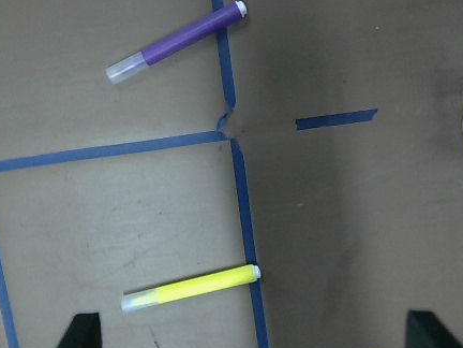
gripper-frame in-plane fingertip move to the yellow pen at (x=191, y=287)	Left by 3.7 cm and down by 11.3 cm
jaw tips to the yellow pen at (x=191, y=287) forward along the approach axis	29.3 cm
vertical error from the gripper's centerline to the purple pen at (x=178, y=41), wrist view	Up by 11.2 cm
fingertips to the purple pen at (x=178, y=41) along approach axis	28.1 cm
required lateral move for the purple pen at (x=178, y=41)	Left
